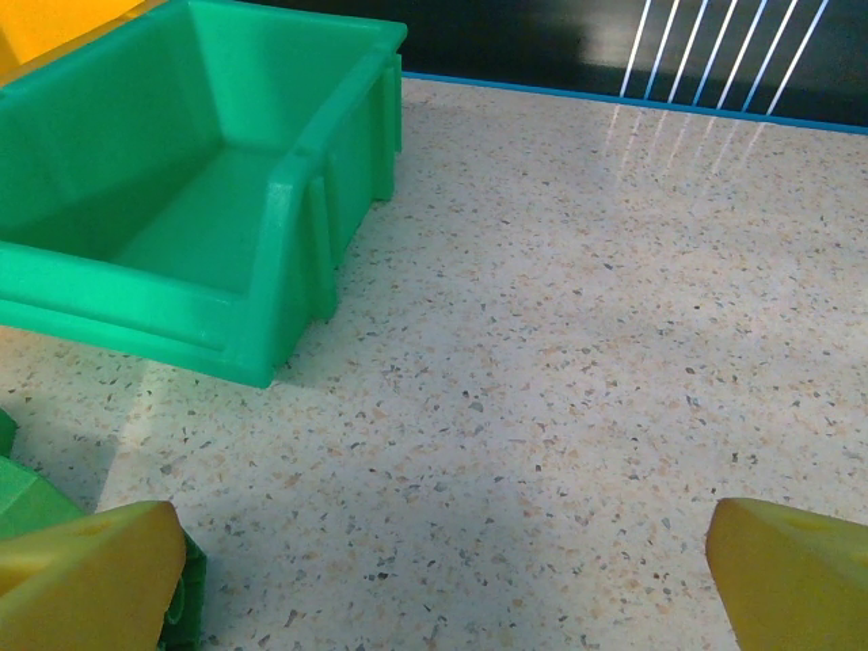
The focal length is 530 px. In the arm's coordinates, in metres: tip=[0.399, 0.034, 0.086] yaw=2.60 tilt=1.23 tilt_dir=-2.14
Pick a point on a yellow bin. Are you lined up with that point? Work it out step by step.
Yellow bin: pixel (41, 30)
Going straight down, the gripper lands at: (428, 642)
Gap right in the image ≈ -0.213 m
Gap up in the image ≈ 0.275 m
Image right, in the arm's axes = (cos(yaw), sin(yaw)) = (cos(2.60), sin(2.60)) = (-0.857, 0.516)
Image up, in the arm's axes = (-sin(yaw), cos(yaw)) = (-0.516, -0.857)
Move = gap right × image right + gap up × image up = -0.213 × (-0.857, 0.516) + 0.275 × (-0.516, -0.857) = (0.041, -0.346) m
Goal = tip + move = (0.399, 0.034) + (0.041, -0.346) = (0.440, -0.312) m
Distance to move = √(0.041² + (-0.346)²) = 0.348 m
Lined up (within 0.02 m)? 0.348 ≥ 0.02, so no
